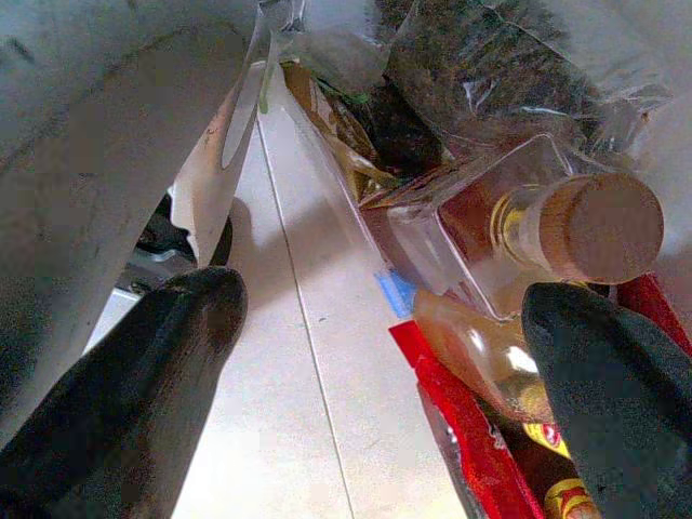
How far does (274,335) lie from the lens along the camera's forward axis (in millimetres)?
594

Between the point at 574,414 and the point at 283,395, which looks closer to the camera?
the point at 574,414

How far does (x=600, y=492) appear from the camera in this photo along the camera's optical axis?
74 millimetres

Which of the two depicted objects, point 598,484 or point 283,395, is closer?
point 598,484

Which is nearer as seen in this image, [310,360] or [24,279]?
[24,279]

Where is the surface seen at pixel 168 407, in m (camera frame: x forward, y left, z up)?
(0.064, 0.026, -0.022)

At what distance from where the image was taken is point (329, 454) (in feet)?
2.006

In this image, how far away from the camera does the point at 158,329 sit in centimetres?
6.8

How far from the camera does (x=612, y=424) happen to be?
2.76 inches

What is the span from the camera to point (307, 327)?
596 mm

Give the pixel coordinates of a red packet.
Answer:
(487, 464)

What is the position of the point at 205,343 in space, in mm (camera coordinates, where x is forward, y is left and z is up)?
(77, 25, -16)

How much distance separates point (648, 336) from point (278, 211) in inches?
20.98

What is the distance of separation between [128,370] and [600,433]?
76mm

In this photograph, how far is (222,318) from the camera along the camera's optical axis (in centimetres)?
8.5

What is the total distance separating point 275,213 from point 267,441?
0.313 metres

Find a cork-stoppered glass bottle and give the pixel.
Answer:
(540, 228)

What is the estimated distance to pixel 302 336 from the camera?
59.6 centimetres
